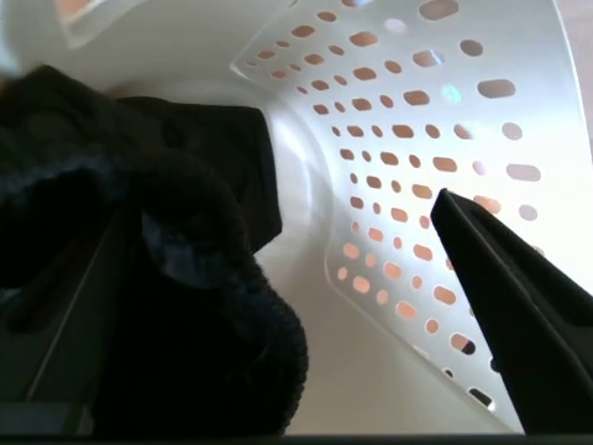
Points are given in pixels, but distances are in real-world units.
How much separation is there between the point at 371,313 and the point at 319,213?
0.142 meters

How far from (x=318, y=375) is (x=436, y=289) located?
0.147 metres

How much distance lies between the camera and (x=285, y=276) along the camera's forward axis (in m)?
0.506

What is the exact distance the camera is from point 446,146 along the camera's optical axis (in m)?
0.367

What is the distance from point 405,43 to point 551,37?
0.093m

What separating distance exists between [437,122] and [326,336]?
0.244 m

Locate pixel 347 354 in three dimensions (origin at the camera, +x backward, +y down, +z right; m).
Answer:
(-0.419, 0.136, 0.053)

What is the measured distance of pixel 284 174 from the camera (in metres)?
0.491

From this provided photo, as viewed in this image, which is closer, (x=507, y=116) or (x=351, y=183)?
(x=507, y=116)

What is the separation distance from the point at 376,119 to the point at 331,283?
0.669ft

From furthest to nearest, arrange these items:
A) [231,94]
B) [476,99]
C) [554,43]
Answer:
[231,94], [476,99], [554,43]

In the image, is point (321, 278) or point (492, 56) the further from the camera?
point (321, 278)

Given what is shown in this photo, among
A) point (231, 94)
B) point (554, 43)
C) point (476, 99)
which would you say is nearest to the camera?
point (554, 43)

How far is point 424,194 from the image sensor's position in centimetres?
41.7

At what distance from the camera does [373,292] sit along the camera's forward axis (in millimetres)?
466

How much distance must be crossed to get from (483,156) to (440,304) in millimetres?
151

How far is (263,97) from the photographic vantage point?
43.0 cm

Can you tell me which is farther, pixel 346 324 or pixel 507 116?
pixel 346 324

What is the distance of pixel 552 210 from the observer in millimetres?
320

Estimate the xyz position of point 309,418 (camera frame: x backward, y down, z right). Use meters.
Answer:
(-0.370, 0.181, 0.012)

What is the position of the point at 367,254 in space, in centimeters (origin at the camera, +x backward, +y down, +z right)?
(-49.0, 3.8, 8.5)

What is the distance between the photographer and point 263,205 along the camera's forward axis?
464 millimetres

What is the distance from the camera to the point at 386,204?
1.526 feet
